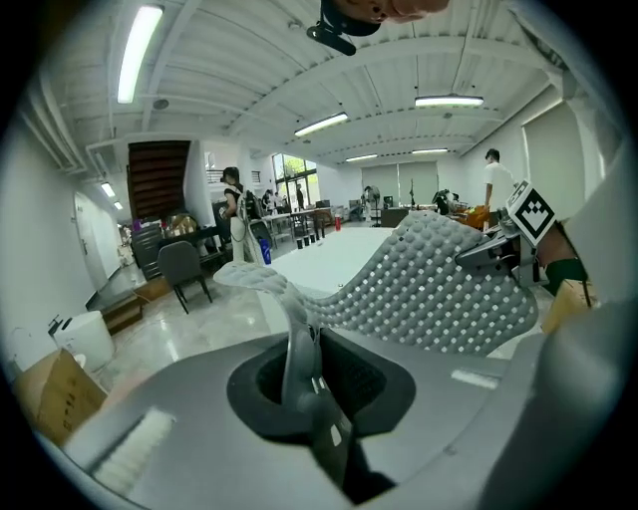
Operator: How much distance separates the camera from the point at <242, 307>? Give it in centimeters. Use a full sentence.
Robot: The estimated depth of the point at <242, 307> from the camera is 143.3 centimeters.
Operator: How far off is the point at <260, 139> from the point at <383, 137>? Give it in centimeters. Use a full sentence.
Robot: The straight-line distance between the point at <383, 137> and the point at <260, 139> is 343.9 centimeters.
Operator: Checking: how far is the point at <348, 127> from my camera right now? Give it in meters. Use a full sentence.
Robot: From the viewpoint of this photo, the point at <348, 127> is 3.004 meters away.
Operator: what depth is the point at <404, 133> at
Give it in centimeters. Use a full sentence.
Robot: Relative to the camera, the point at <404, 133> sits at a depth of 323.3 centimeters.
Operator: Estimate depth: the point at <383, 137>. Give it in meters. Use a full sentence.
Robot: The depth of the point at <383, 137> is 3.589 meters.
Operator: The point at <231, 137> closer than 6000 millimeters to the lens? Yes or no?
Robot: Yes
